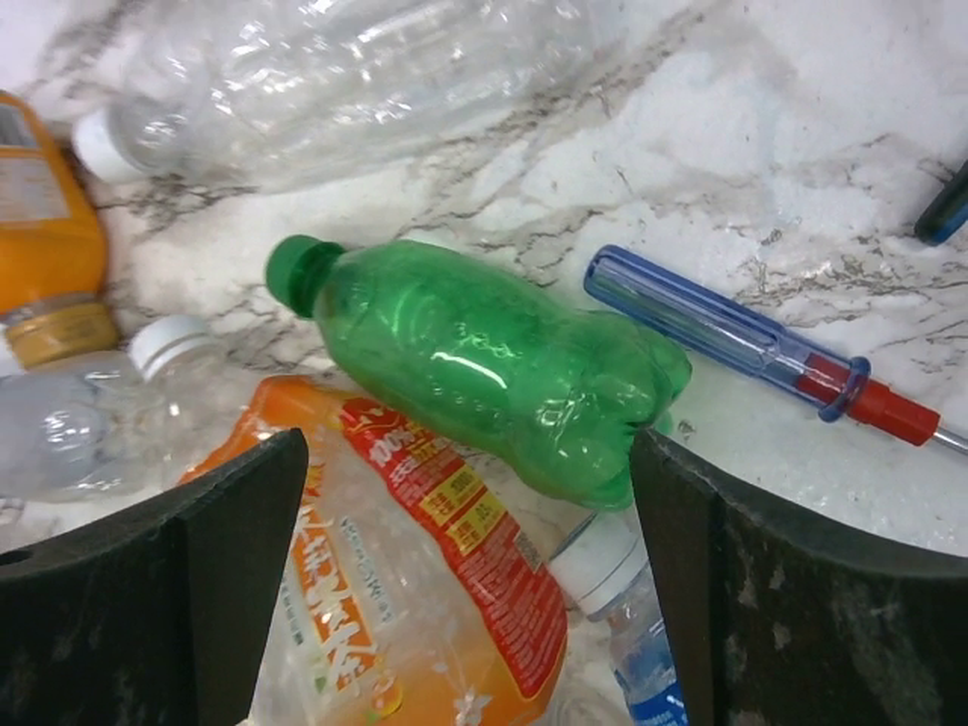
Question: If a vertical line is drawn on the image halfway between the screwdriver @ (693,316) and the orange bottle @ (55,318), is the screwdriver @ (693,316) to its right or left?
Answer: right

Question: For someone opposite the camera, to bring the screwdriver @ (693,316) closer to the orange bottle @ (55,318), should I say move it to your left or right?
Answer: right

